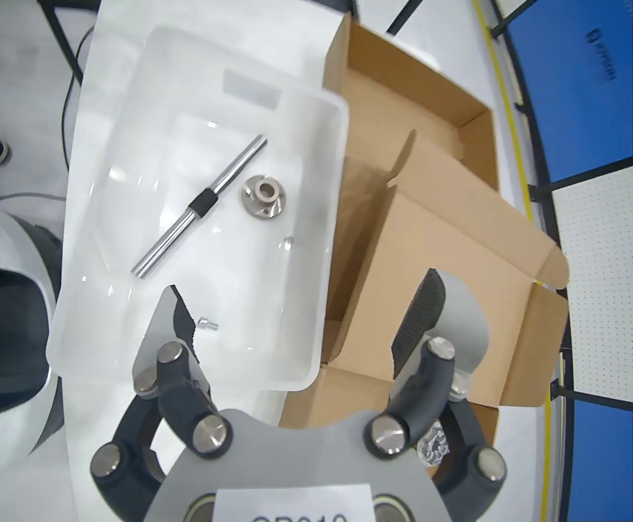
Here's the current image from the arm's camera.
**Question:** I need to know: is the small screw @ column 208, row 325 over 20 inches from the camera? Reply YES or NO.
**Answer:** NO

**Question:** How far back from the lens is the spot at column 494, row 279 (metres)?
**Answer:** Somewhere near 0.322 metres.

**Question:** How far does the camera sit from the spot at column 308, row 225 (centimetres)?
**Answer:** It's 27.2 centimetres away.

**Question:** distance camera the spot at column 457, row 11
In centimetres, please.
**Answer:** 153.7 centimetres.

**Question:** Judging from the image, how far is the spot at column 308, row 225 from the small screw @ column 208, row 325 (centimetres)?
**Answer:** About 15.5 centimetres, straight-line.

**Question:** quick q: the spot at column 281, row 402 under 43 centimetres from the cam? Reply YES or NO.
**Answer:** YES

